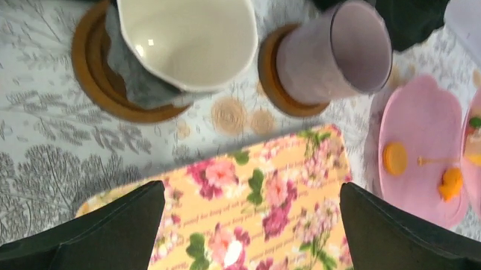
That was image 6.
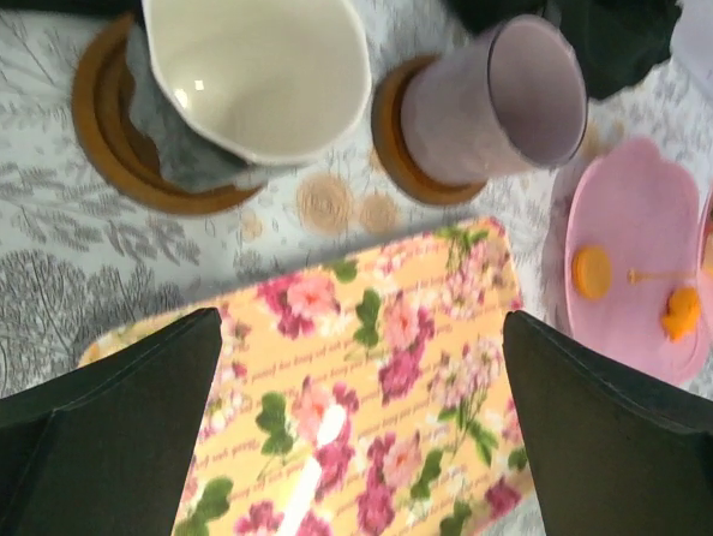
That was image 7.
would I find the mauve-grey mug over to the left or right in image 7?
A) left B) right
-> B
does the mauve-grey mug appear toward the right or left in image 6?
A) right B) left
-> A
